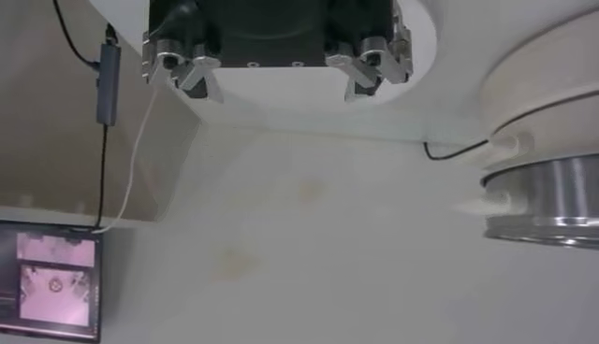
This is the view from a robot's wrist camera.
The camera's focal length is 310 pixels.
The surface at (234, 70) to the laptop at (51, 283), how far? approx. 23.4 inches
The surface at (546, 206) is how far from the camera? approx. 11.7 inches
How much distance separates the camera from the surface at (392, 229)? approx. 26.7 inches
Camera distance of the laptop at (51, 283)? approx. 25.1 inches
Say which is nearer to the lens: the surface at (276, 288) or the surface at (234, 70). the surface at (234, 70)
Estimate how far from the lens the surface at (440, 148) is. approx. 28.2 inches
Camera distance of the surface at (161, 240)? approx. 27.4 inches
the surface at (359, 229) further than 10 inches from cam yes
